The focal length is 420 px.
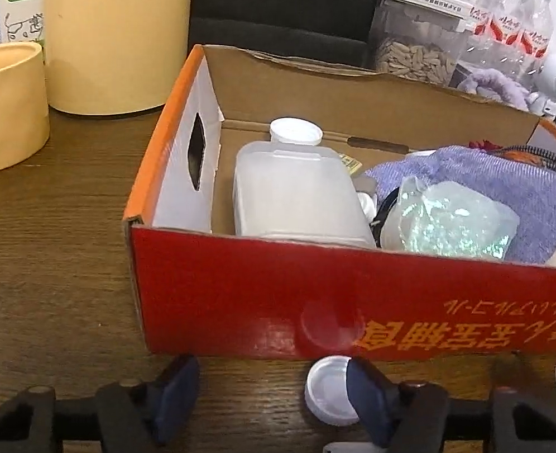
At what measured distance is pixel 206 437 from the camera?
0.14 metres

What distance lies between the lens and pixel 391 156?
0.35 metres

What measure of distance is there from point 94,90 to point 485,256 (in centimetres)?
31.5

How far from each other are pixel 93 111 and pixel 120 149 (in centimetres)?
6.6

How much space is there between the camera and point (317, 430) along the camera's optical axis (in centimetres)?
15.0

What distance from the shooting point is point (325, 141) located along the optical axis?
346 millimetres

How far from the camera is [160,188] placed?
151 mm

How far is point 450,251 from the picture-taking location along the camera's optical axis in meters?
0.15

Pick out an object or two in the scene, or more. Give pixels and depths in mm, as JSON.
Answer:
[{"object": "red cardboard box", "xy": [388, 314], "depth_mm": 152}, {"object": "round white plastic cap", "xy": [326, 391], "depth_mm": 156}]

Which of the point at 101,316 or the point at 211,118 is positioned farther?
the point at 211,118

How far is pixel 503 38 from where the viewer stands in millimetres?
505

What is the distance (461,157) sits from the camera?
0.26 meters

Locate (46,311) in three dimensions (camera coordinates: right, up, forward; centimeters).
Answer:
(-11.1, -3.9, 17.4)

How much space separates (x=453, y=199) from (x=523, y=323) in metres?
0.07

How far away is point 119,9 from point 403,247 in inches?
11.06

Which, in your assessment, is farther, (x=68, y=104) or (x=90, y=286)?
(x=68, y=104)

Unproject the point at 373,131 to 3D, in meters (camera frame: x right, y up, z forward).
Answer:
(0.082, 0.084, 0.351)

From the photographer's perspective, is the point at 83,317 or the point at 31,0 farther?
the point at 31,0
